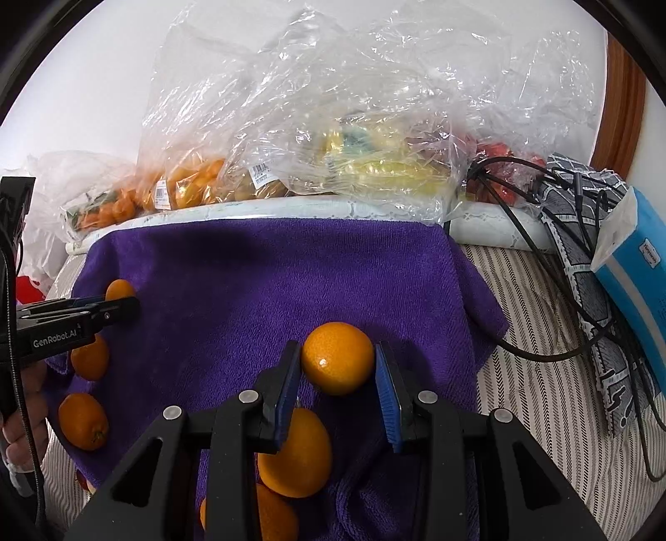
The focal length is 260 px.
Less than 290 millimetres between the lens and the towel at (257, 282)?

Yes

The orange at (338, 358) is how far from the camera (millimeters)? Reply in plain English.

The camera sees the orange at (338, 358) at a depth of 104 millimetres.

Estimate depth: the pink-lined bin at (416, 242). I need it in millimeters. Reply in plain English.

I can't tell, because I don't see any pink-lined bin.

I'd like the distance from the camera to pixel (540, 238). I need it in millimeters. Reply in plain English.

The distance from the camera to pixel (540, 238) comes out to 148 millimetres.

